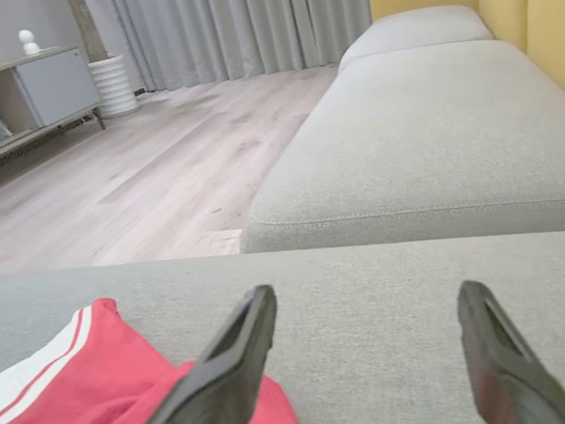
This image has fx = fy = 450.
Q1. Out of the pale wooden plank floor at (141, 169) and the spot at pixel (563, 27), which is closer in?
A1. The spot at pixel (563, 27) is nearer.

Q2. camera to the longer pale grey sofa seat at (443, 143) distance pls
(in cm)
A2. About 65.2 centimeters from the camera.

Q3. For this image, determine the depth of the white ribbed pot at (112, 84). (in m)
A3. It's 3.371 meters away.

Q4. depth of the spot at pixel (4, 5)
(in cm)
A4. The spot at pixel (4, 5) sits about 301.4 centimeters away.

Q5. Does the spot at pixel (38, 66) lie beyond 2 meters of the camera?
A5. Yep

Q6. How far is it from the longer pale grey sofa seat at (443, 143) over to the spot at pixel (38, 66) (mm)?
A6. About 2646 millimeters, straight-line.

